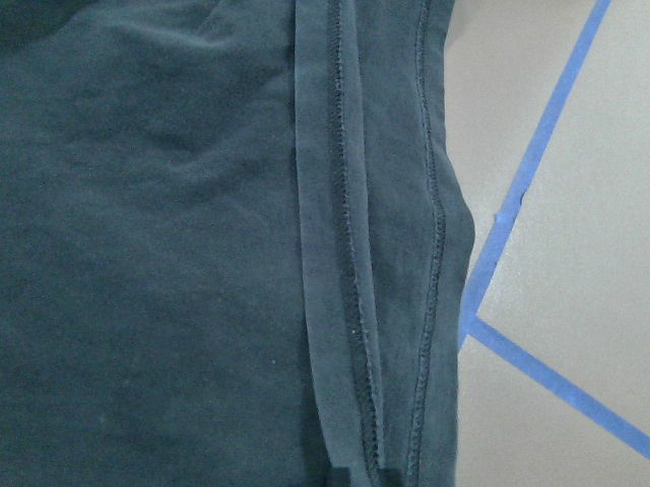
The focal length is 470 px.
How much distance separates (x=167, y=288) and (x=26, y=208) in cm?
6.0

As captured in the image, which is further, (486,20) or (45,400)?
(486,20)

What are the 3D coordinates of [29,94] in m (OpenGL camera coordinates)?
(-0.120, 0.060, -0.190)

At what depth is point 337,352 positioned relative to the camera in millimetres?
179

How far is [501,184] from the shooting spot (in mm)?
251

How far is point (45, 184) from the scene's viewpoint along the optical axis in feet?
0.584

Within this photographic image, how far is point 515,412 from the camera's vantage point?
0.665ft

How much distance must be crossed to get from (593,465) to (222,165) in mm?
206

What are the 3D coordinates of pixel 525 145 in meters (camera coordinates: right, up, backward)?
(0.114, 0.055, -0.268)

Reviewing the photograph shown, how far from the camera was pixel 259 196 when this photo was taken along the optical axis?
0.653ft

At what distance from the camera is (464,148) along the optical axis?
0.254 meters

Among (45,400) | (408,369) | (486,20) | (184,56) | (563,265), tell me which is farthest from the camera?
(486,20)

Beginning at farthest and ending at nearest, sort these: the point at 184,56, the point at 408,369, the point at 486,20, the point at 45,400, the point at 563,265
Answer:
1. the point at 486,20
2. the point at 563,265
3. the point at 184,56
4. the point at 408,369
5. the point at 45,400

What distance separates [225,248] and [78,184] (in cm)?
6.1

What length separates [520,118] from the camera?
0.276m

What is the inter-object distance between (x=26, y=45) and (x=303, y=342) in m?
0.169

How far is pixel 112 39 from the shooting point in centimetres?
20.8

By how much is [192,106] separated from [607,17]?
318 millimetres

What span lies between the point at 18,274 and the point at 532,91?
0.284 m

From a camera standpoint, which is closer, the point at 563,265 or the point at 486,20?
the point at 563,265

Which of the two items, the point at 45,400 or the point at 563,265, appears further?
the point at 563,265

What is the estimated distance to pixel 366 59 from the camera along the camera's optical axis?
0.243 m

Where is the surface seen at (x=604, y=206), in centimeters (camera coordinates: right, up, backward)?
(15.9, 2.0, -26.7)
